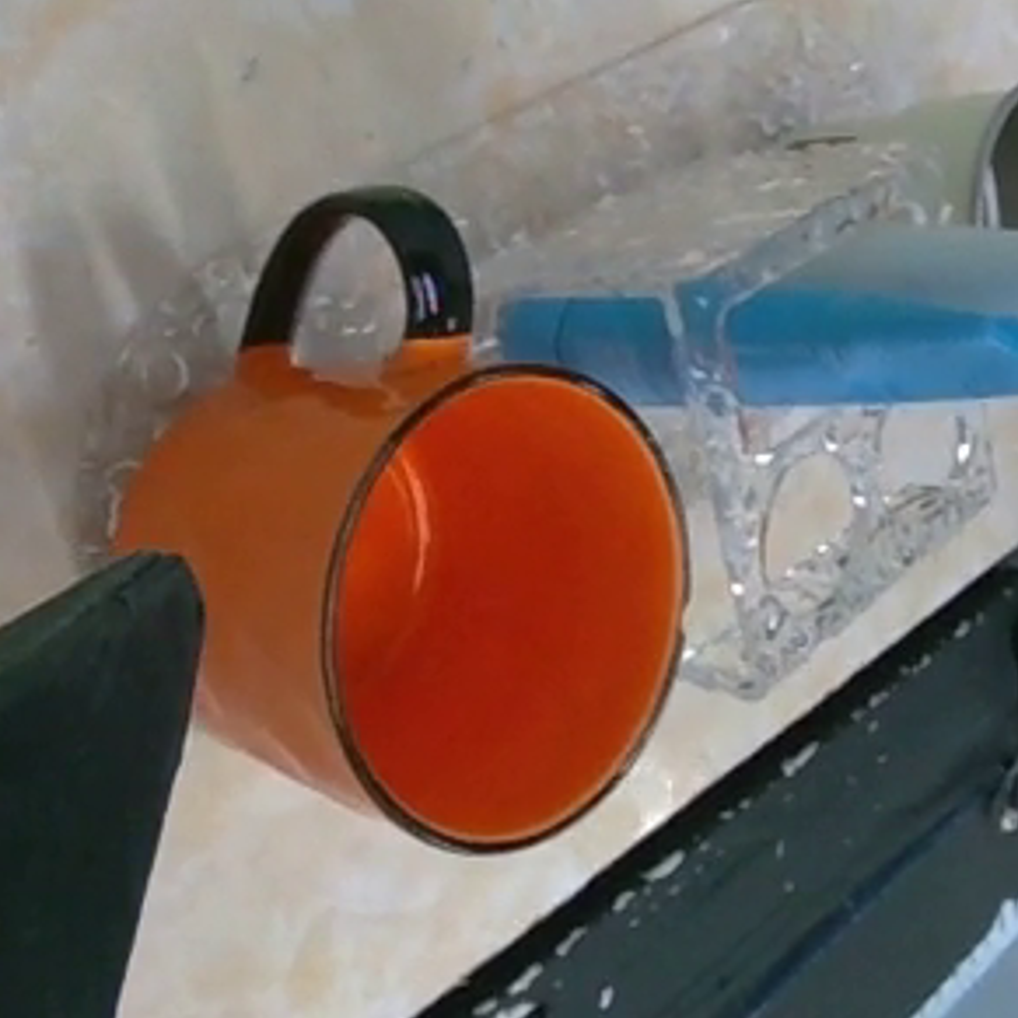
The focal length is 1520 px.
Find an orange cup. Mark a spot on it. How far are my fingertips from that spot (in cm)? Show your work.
Where the fingertips would meet: at (623, 585), depth ≈ 14.9 cm
Orange cup: at (418, 519), depth ≈ 33.1 cm
Ahead = object depth - fingertip depth = 33.1 - 14.9 = 18.2 cm
Right of the fingertips ≈ -4.5 cm
Down from the fingertips ≈ 0.9 cm
Straight-line distance = sqrt(ahead^2 + right^2 + down^2) = sqrt(18.2^2 + (-4.5)^2 + 0.9^2) = 18.8 cm
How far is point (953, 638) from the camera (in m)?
0.533
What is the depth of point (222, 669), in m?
0.269
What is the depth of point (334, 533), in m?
0.246
